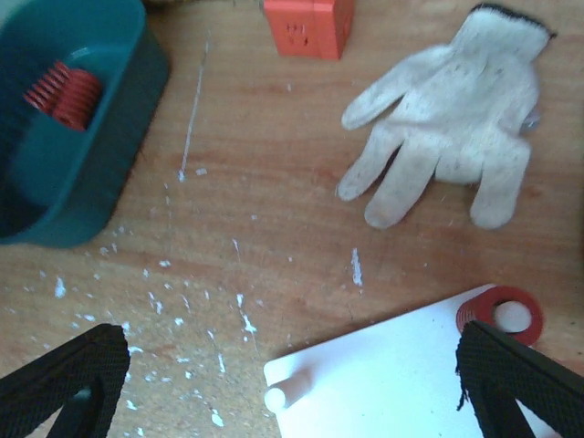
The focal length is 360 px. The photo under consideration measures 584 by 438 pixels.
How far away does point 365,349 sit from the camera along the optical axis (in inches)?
8.85

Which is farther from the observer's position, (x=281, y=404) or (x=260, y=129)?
(x=260, y=129)

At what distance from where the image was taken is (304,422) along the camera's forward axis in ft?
0.715

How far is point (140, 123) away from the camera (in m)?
0.324

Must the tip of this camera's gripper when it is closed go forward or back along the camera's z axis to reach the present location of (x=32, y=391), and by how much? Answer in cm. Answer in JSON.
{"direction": "back", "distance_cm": 3.2}

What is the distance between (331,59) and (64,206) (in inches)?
9.94

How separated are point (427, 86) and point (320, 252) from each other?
0.152 meters

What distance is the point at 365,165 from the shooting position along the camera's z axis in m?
0.267

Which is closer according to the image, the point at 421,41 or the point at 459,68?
the point at 459,68

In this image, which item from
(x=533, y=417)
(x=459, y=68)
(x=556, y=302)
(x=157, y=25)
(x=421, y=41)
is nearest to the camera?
(x=533, y=417)

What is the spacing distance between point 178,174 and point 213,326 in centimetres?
13.8

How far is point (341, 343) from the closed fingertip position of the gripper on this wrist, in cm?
14.6

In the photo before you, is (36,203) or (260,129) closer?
(260,129)

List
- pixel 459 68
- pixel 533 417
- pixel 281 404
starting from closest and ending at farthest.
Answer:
pixel 281 404 < pixel 533 417 < pixel 459 68

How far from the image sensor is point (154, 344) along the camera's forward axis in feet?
0.887

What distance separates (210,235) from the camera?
29.1cm

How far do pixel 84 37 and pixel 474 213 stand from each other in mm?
417

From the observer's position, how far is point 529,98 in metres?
0.234

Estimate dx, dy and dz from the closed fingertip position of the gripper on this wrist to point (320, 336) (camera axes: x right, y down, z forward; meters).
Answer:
(0.021, 0.050, 0.152)

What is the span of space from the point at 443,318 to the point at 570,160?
150mm

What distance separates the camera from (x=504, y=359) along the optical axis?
0.074 metres

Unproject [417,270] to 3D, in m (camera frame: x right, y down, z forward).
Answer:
(0.090, 0.037, 0.248)

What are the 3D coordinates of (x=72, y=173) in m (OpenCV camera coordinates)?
(-0.159, -0.032, 0.258)

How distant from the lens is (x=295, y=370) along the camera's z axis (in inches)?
9.02

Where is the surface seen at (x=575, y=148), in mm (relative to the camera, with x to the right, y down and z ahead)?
(206, -50, 252)

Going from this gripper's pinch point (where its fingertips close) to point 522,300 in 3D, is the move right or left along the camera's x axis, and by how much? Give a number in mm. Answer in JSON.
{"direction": "right", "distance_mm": 109}

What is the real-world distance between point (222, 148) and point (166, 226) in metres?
0.084
